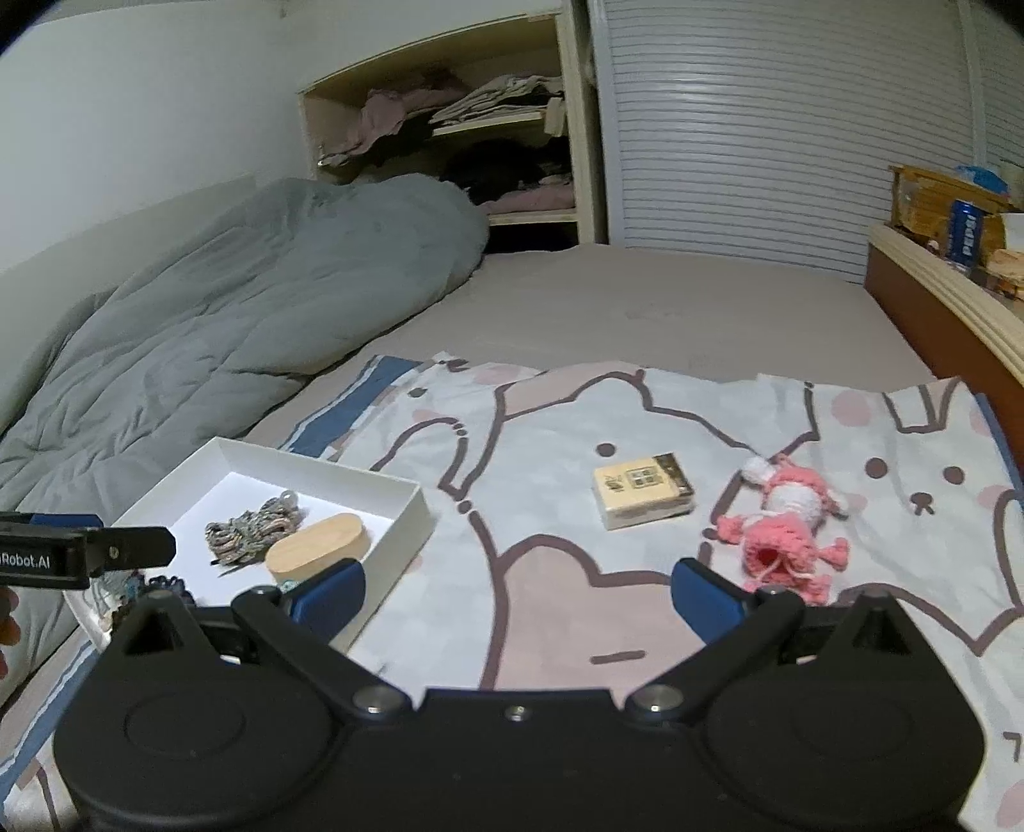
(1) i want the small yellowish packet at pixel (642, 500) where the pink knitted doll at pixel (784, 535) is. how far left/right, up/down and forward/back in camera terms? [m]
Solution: right 0.079m; down 0.016m; back 0.082m
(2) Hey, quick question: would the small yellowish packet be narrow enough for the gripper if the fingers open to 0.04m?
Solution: no
